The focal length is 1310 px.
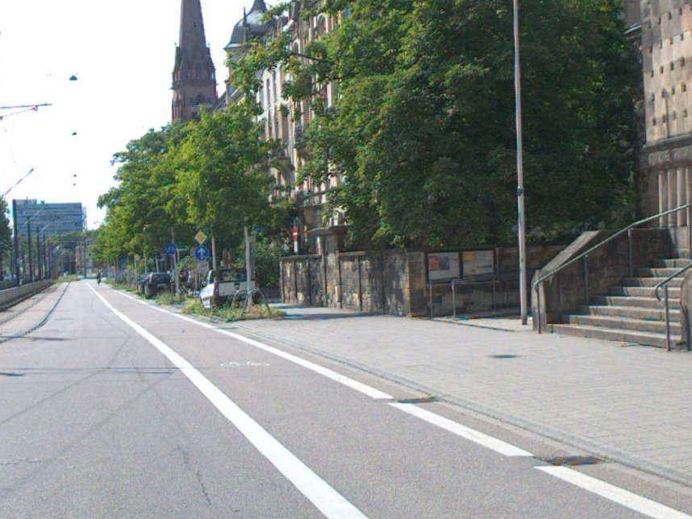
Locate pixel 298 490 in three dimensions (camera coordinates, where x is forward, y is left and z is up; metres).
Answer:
(9.38, 0.34, -1.58)

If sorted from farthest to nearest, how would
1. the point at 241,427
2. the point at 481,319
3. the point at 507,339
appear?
1. the point at 481,319
2. the point at 507,339
3. the point at 241,427

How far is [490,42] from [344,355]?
520 inches

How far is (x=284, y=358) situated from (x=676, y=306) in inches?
264

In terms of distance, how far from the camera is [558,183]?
1314 inches

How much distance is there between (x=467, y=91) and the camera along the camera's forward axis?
3255 centimetres

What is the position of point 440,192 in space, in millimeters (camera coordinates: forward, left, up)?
(35309, -2544, 1726)

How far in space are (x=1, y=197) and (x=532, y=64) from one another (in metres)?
39.2

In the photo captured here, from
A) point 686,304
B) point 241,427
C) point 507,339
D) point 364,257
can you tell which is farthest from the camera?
point 364,257

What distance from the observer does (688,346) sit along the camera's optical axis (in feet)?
64.6

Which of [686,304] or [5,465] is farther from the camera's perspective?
[686,304]

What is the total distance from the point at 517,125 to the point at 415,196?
3.22 metres

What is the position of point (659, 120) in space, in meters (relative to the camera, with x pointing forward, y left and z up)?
(26.17, -6.21, 2.63)

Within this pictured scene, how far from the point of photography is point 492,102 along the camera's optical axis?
3748cm

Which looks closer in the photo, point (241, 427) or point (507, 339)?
point (241, 427)

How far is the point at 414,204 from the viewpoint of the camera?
33350 millimetres

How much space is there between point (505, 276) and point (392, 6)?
9122 millimetres

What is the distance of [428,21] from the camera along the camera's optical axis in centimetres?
3329

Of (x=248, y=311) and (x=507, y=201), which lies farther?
(x=248, y=311)

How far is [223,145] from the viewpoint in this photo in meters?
40.4

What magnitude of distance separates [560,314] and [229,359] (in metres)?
6.97

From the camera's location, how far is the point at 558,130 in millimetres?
35315

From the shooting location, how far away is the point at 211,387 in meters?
17.3
